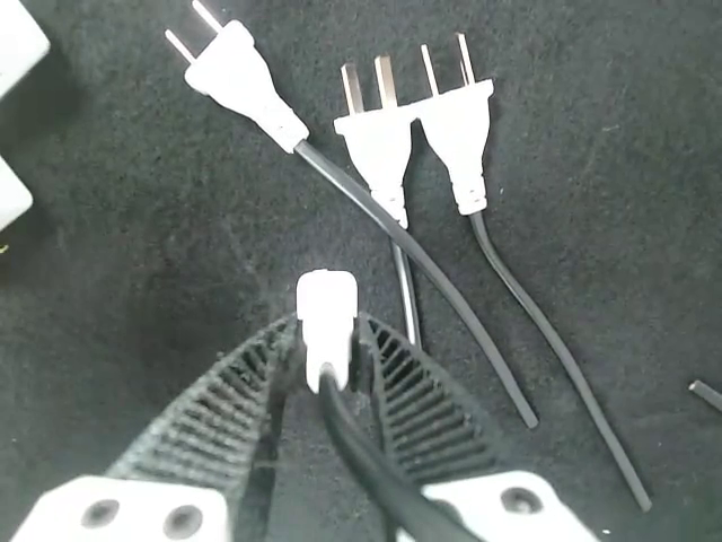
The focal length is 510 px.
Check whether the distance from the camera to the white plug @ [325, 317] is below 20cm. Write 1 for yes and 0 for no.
1
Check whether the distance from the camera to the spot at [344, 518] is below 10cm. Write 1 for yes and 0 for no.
0
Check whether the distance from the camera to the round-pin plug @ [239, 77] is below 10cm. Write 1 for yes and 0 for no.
0
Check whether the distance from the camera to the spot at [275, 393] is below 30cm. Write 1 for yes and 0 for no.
1
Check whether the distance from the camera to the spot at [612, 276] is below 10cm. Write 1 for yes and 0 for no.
0
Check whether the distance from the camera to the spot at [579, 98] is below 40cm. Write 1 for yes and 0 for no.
1
